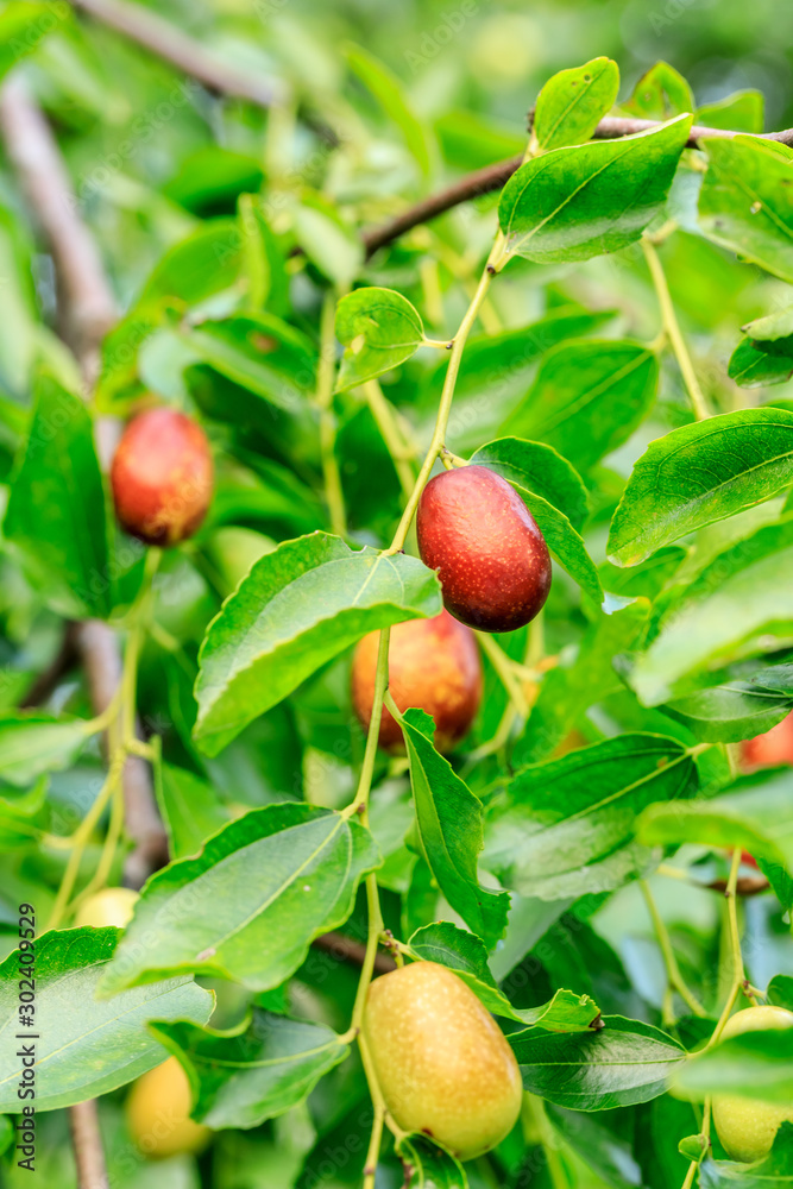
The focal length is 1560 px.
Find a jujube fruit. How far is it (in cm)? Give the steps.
Pixel: (441, 1059)
Edges: (394, 972), (489, 1150)
Apparent span = sqrt((489 - 394)^2 + (1150 - 972)^2) = 202 px
Actual span ≈ 3.5 cm
Distance = focal length * actual span / apparent span = 1560 * 3.5 / 202 = 27.0 cm
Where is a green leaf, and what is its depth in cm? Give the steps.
Pixel: (246, 900)
Edges: (101, 986), (367, 834)
Apparent span = sqrt((367 - 101)^2 + (986 - 834)^2) = 306 px
Actual span ≈ 4.9 cm
Distance = focal length * actual span / apparent span = 1560 * 4.9 / 306 = 25.0 cm
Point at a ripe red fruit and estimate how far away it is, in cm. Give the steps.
Pixel: (483, 548)
Edges: (447, 471), (520, 627)
Apparent span = sqrt((520 - 447)^2 + (627 - 471)^2) = 172 px
Actual span ≈ 2.9 cm
Distance = focal length * actual span / apparent span = 1560 * 2.9 / 172 = 26.3 cm
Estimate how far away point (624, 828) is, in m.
0.285
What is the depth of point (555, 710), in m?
0.309
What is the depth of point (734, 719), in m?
0.264
